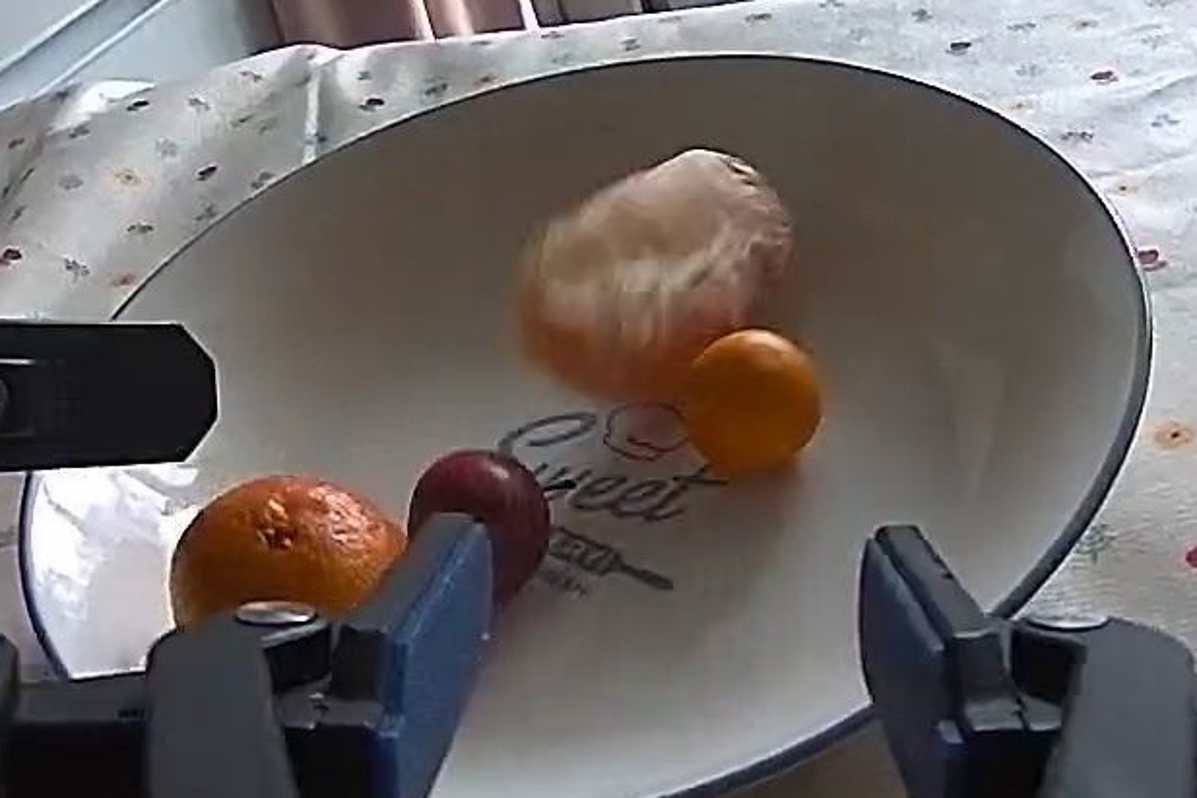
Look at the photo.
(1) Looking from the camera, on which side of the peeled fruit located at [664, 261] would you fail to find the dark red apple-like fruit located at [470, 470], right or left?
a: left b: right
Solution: b
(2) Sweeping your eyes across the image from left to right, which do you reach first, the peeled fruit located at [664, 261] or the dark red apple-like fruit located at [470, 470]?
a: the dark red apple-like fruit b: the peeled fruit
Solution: a
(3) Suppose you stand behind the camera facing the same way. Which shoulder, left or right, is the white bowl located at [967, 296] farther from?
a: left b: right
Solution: a
